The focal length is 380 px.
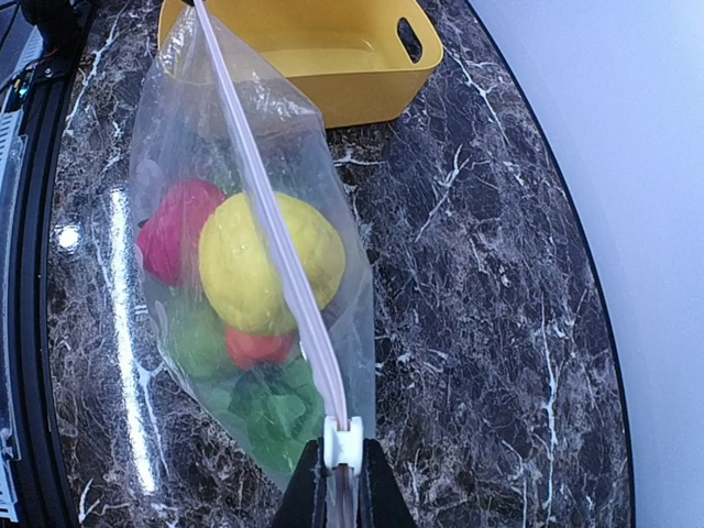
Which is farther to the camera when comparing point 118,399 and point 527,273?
point 527,273

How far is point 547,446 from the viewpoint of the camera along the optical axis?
38.3 centimetres

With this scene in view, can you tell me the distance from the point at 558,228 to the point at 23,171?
2.400ft

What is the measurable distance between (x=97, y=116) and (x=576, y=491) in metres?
0.804

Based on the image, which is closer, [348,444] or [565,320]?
[348,444]

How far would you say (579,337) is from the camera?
0.434 meters

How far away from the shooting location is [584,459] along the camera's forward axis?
386 millimetres

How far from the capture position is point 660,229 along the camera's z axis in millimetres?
372

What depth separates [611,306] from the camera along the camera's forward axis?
1.542 feet

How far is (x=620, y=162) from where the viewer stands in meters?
0.419

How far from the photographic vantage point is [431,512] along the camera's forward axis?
33.9cm

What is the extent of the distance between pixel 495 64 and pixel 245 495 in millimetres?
727

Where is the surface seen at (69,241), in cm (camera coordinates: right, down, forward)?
(-30.4, -2.6, 34.6)

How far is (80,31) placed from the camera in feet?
1.383

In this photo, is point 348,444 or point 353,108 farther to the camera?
point 353,108

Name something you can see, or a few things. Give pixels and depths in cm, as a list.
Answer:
- small white slider (342, 439): 8.5 cm

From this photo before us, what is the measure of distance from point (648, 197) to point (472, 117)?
281mm

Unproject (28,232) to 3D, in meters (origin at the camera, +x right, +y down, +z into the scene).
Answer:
(-0.370, -0.038, 0.337)
